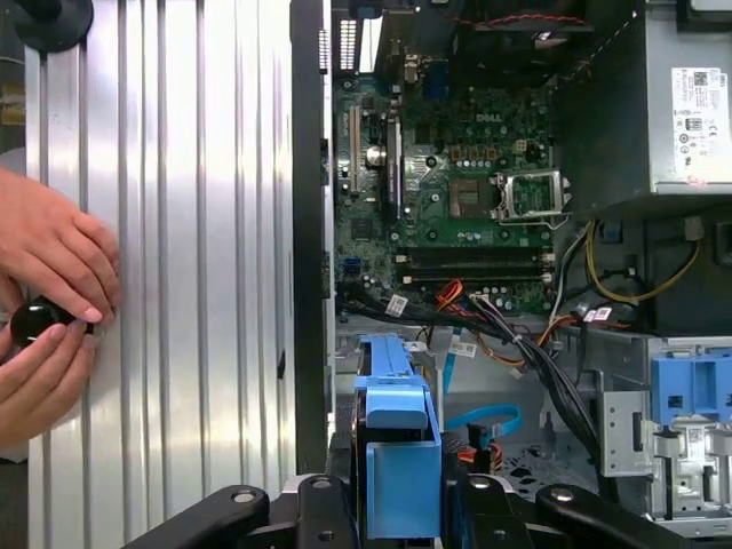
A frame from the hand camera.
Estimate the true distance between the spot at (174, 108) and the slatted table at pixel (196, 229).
Approx. 12.8 centimeters
